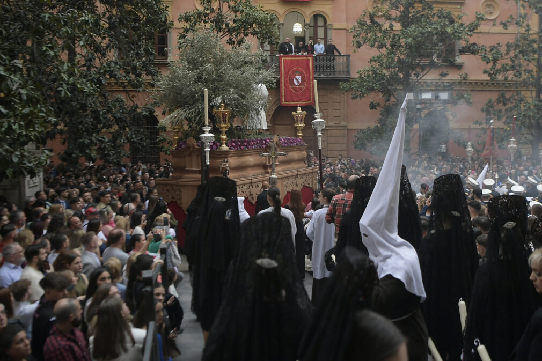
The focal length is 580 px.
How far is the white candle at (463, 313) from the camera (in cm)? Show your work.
Endpoints: (460, 299), (464, 329)
Real span: about 25.5 cm
Span in the image = sqrt((464 - 460)^2 + (329 - 299)^2) = 30 px
Depth = focal length * real span / span in the image = 580 * 25.5 / 30 = 493.0 cm
